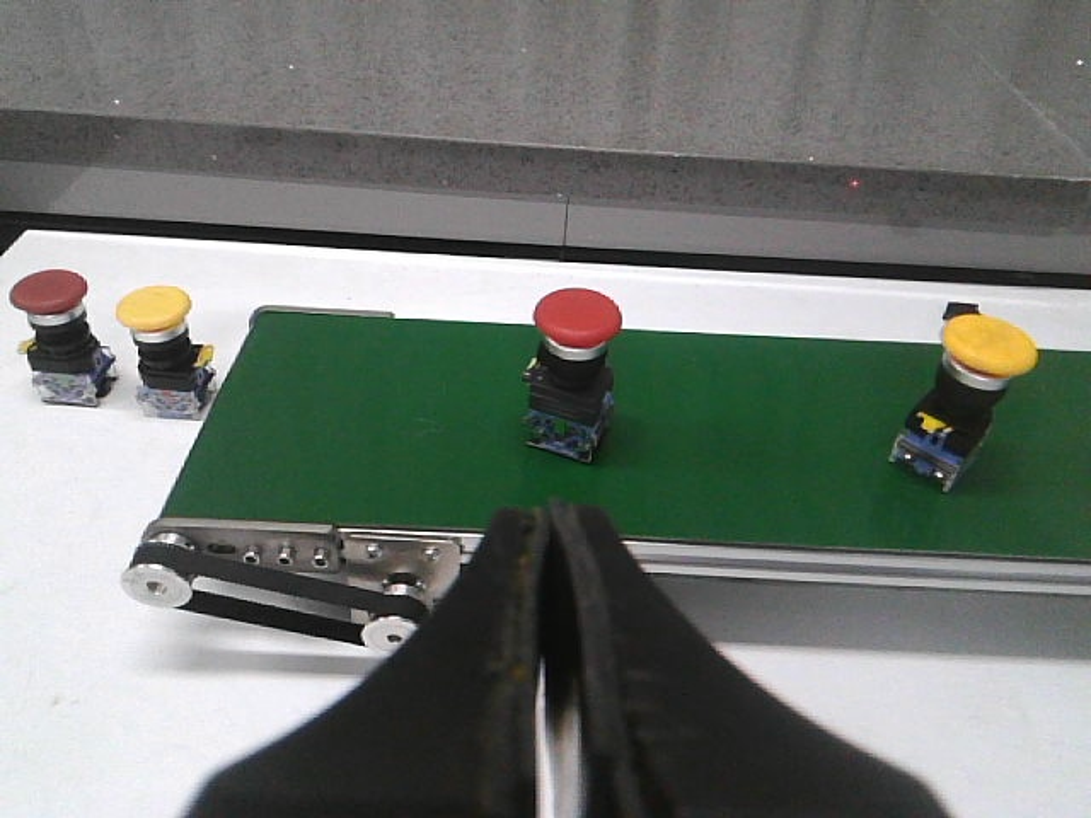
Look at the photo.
> To end up at the red button at (x=582, y=319), should the yellow button at (x=986, y=345) be nudged left or right?
1: right 2: left
2: left
> Compared with 8 centimetres, is the red button at (x=582, y=319) narrower?
1: No 2: Yes
2: Yes
